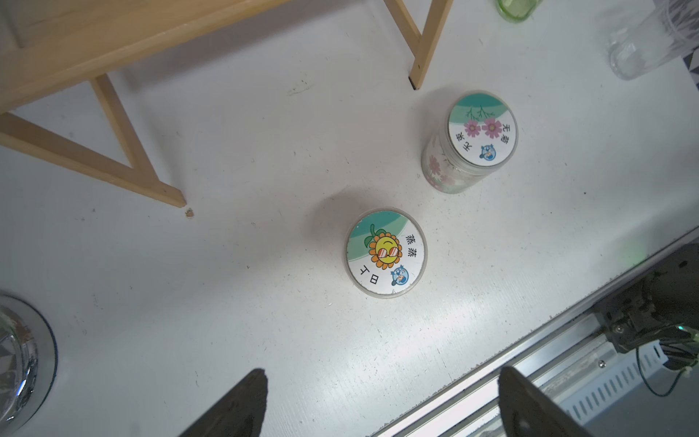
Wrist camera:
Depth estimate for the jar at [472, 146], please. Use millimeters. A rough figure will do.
251 mm.
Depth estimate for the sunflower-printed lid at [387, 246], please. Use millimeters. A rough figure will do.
239 mm.
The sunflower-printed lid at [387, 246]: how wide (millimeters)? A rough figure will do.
78 mm.
